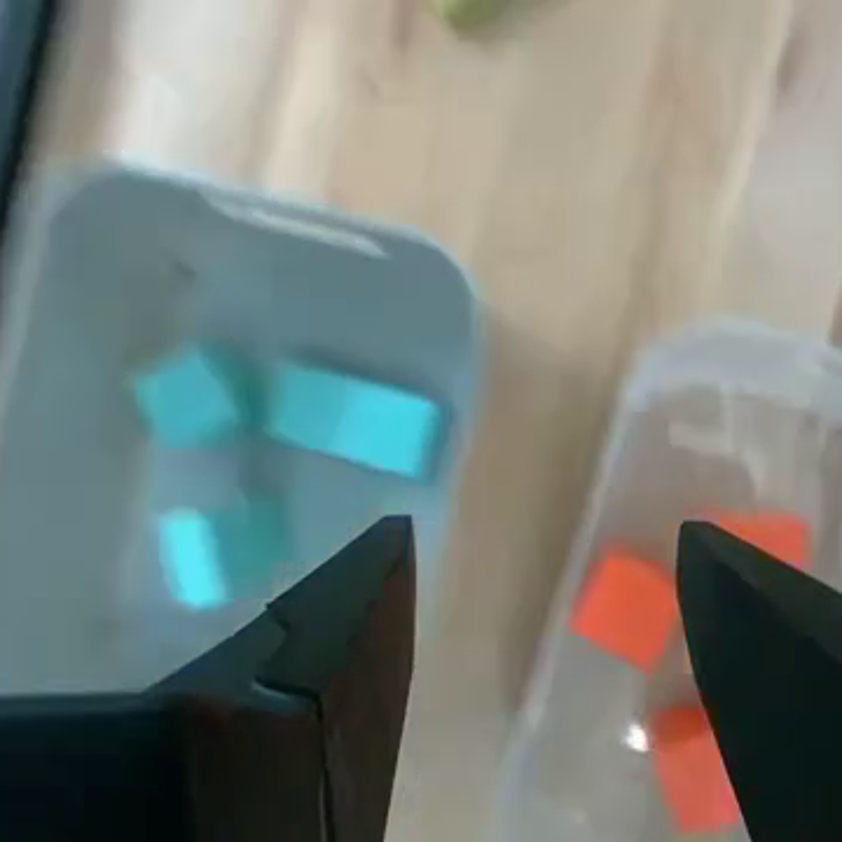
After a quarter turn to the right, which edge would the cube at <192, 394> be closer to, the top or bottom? Top
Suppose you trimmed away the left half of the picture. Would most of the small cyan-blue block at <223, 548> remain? No
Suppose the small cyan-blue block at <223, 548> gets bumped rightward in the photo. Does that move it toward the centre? Yes
